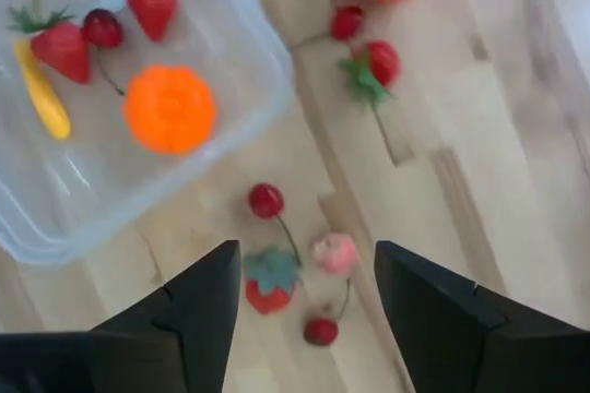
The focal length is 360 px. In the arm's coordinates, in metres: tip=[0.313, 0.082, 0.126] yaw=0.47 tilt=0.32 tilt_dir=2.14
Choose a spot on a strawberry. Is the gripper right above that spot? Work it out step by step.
Strawberry: pixel (269, 286)
Going straight down, the gripper lands at: (305, 214)
Offset right in the image ~ -0.023 m
Offset up in the image ~ -0.040 m
Image right, in the arm's axes = (cos(yaw), sin(yaw)) = (cos(0.47), sin(0.47)) = (0.892, 0.453)
Image up, in the arm's axes = (-sin(yaw), cos(yaw)) = (-0.453, 0.892)
Move = offset right * image right + offset up * image up = -0.023 * (0.892, 0.453) + (-0.040) * (-0.453, 0.892) = (-0.002, -0.046) m
New position = tip + move = (0.313, 0.082) + (-0.002, -0.046) = (0.311, 0.036) m
Distance to move = sqrt((-0.002)**2 + (-0.046)**2) = 0.046 m
Lined up (within 0.02 m)? 0.046 >= 0.02, so no
